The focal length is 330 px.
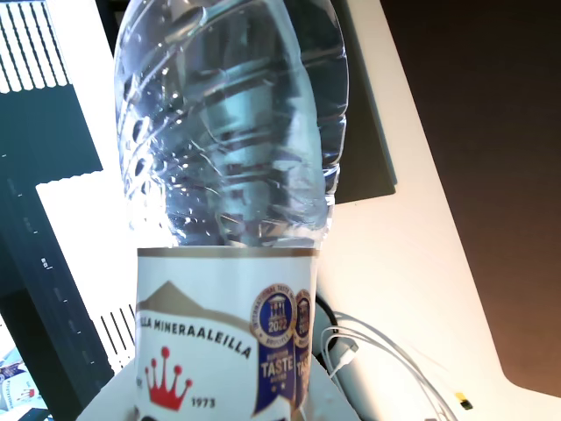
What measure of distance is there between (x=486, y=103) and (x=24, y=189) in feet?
0.825

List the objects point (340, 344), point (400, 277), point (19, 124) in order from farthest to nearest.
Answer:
point (340, 344)
point (400, 277)
point (19, 124)

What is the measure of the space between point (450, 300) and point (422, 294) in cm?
2.1

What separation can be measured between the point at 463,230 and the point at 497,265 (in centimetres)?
2.8

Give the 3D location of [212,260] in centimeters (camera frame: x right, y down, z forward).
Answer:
(-1.2, 0.6, 6.6)

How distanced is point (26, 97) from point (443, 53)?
0.759 ft

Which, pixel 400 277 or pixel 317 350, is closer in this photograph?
pixel 400 277

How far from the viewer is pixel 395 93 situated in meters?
0.225

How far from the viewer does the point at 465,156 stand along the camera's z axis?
0.198 metres

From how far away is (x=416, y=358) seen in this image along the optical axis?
0.285 metres

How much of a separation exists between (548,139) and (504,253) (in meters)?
0.070

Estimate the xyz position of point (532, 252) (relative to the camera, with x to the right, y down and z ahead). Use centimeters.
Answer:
(14.6, 1.2, 18.5)

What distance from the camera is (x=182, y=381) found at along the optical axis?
6.7cm

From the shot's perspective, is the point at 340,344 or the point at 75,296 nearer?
the point at 75,296

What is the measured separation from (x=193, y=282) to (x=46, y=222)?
0.527 ft

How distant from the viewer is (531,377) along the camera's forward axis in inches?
8.37

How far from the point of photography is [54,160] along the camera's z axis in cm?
18.8

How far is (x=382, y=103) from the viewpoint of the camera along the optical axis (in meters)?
0.236

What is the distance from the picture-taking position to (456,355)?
25.1cm

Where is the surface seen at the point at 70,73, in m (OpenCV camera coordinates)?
(-0.115, -0.092, 0.193)

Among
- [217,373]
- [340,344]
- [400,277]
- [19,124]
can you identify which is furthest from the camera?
[340,344]

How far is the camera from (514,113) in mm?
168

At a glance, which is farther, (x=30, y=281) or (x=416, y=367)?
(x=416, y=367)
